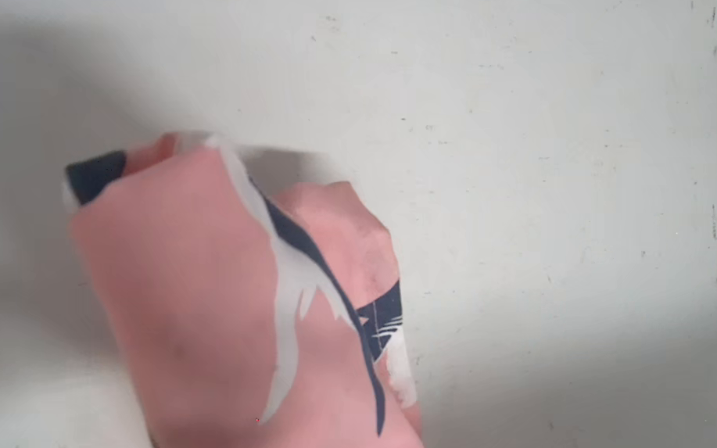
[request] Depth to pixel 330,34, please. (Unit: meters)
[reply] approximately 0.226 m
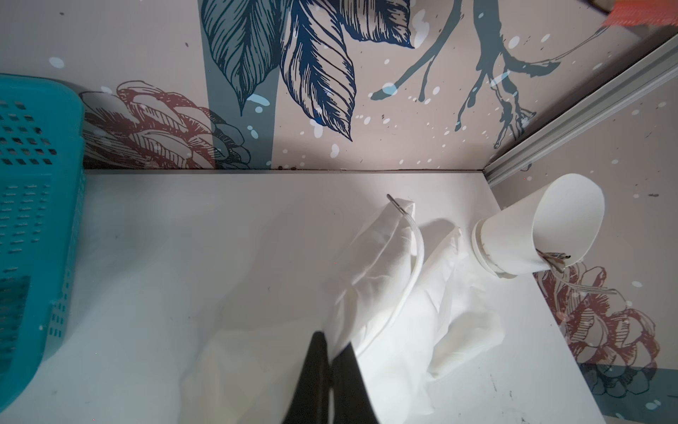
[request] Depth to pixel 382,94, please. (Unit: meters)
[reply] approximately 0.358 m
